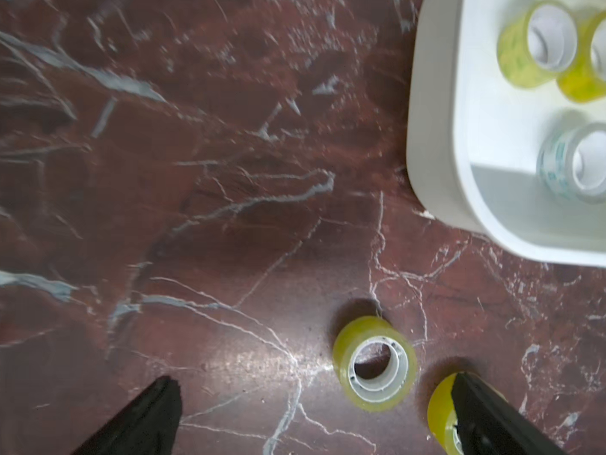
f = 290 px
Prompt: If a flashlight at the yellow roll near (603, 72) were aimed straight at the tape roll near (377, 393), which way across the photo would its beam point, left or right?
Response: Left

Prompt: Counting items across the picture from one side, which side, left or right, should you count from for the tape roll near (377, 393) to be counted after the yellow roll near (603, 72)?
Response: Right

